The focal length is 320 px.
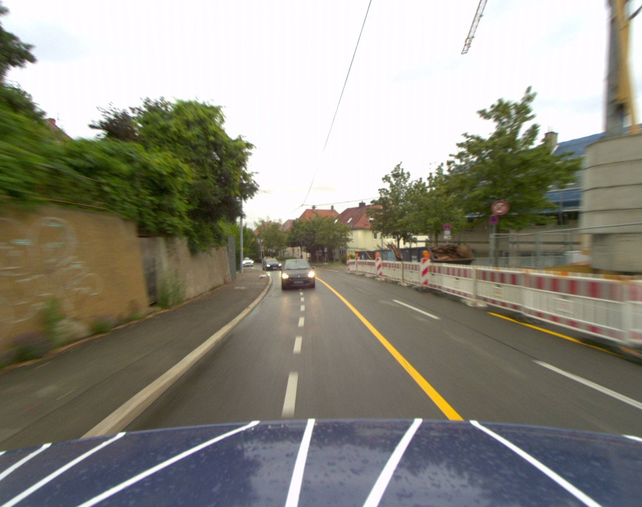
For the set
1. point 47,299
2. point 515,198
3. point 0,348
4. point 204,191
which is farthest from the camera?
point 515,198

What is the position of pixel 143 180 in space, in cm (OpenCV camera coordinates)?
(-454, -185, 795)

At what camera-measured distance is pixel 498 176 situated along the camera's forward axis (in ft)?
46.7

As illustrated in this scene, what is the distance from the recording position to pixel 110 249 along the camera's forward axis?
6727 mm

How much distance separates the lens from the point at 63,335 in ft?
16.8

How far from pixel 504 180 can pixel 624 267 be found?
6.01m

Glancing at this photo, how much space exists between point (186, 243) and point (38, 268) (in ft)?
21.1

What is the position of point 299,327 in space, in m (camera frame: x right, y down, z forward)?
(-0.53, 1.80, 7.58)

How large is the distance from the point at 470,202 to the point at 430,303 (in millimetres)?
5296

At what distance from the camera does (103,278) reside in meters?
6.37

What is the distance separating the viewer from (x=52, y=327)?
15.5 ft

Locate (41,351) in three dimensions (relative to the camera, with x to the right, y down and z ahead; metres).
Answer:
(-4.19, 1.46, 4.57)

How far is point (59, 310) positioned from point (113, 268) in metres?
1.69

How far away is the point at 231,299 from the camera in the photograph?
39.6ft

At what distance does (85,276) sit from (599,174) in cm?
1212

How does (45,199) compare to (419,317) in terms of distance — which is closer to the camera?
(45,199)

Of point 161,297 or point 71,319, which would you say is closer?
point 71,319

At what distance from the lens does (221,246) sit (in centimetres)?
1620

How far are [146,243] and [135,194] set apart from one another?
1.36 meters

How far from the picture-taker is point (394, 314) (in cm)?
861

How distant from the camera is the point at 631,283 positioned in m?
8.15

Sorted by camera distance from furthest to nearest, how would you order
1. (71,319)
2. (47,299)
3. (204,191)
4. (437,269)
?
(437,269), (204,191), (71,319), (47,299)

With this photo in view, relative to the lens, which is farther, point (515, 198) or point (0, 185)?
point (515, 198)
